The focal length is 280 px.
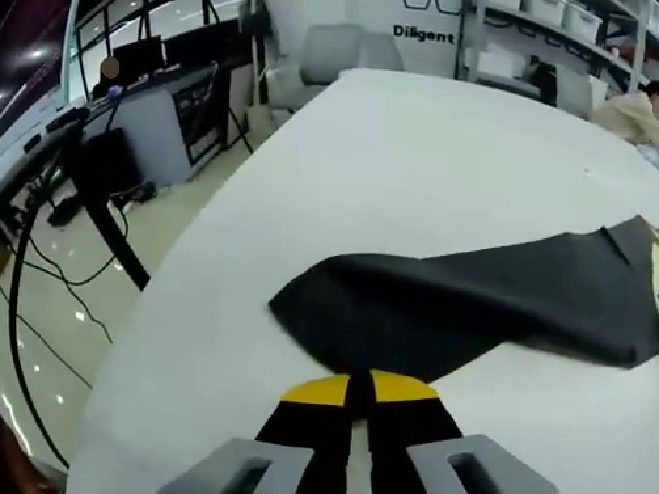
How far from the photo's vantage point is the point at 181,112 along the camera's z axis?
1411 mm

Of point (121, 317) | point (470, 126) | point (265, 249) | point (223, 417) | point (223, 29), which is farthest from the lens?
point (223, 29)

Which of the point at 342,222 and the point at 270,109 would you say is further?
the point at 270,109

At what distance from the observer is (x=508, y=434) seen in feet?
0.297

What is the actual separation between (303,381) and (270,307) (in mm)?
48

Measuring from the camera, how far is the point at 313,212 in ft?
0.716

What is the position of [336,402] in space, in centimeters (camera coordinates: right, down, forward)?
(0.1, 5.1, 8.1)

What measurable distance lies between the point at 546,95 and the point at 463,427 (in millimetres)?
2121

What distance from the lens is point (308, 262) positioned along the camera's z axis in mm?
180

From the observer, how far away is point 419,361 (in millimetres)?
125

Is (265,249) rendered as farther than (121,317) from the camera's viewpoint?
No

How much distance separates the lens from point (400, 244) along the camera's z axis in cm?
18.8

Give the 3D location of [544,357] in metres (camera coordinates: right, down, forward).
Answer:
(0.122, 0.064, 0.116)

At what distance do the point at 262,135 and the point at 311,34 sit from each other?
97.9cm

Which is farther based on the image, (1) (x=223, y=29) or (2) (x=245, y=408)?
(1) (x=223, y=29)

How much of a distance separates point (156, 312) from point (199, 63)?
242.4 centimetres

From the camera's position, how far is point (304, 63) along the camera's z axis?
1.667 m

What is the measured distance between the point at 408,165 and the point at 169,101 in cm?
166.8

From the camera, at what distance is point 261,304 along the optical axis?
0.519 ft

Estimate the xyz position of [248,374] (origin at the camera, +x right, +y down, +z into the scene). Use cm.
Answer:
(-4.3, 6.4, 12.8)

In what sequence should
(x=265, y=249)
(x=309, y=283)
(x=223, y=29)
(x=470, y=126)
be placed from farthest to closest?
1. (x=223, y=29)
2. (x=470, y=126)
3. (x=265, y=249)
4. (x=309, y=283)

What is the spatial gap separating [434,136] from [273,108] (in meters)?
1.923

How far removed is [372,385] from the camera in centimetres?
9.0
